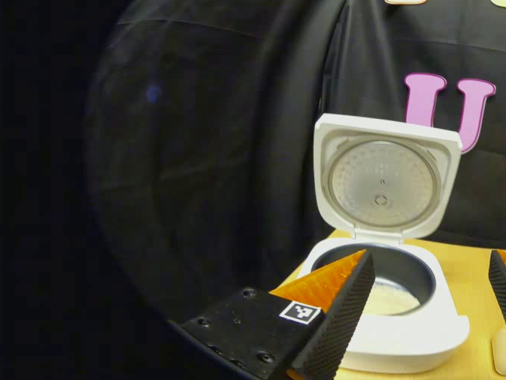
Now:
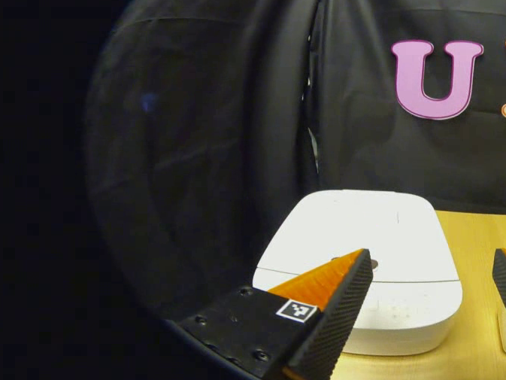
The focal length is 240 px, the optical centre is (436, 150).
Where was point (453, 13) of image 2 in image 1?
[469, 49]
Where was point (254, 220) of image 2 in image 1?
[253, 237]
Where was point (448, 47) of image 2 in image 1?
[461, 84]
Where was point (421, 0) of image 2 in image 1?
[438, 31]
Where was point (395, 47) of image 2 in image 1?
[408, 79]
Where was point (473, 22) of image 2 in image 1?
[487, 60]
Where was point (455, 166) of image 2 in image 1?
[457, 201]
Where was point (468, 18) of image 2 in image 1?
[483, 55]
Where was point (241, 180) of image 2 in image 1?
[244, 198]
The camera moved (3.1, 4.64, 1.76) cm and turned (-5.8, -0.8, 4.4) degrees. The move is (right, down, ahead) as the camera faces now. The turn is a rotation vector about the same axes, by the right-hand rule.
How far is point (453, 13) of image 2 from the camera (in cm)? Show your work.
In image 1: (469, 49)
Lens distortion: too large to triangulate
Depth: about 63.9 cm
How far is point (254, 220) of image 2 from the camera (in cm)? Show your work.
In image 1: (253, 237)
Lens distortion: too large to triangulate
Depth: about 57.9 cm
